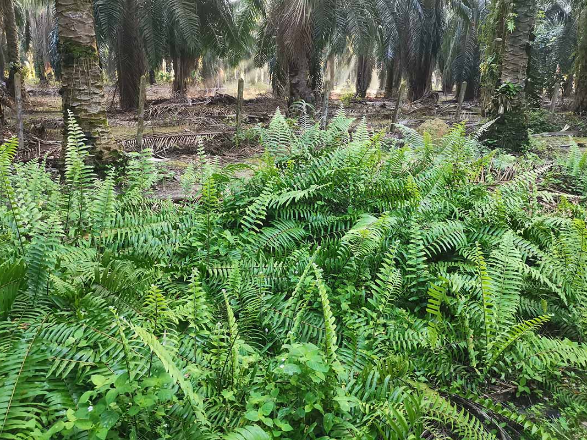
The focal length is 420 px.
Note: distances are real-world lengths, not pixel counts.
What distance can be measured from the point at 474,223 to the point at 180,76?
1895 cm

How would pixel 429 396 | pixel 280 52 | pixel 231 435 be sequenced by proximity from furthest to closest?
1. pixel 280 52
2. pixel 429 396
3. pixel 231 435

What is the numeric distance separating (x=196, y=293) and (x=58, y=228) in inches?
36.1

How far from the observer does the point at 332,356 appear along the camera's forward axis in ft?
6.72

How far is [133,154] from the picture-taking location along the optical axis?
12.4 ft

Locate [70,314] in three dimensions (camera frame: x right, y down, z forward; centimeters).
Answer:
(-115, 49, 220)

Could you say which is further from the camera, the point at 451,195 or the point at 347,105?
the point at 347,105

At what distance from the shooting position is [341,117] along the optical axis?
195 inches

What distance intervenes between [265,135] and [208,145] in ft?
15.8

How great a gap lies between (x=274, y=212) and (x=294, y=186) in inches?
12.9

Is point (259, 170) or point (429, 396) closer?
point (429, 396)

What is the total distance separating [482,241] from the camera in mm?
3475

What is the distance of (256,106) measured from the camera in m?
17.2

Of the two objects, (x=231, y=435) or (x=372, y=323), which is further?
(x=372, y=323)

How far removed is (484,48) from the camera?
11.2 m

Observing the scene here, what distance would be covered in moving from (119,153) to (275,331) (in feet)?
16.3

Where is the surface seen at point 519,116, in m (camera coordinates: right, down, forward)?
(4.61, -2.11, 8.40)

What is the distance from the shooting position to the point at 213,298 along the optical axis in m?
2.73

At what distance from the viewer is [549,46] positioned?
24.5m

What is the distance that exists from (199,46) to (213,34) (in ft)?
5.07

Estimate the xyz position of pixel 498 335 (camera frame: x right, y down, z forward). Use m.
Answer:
(1.24, 0.70, 2.49)

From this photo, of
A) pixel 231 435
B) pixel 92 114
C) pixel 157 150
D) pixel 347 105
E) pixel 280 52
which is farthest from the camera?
pixel 347 105

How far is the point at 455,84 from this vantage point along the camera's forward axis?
26.7m
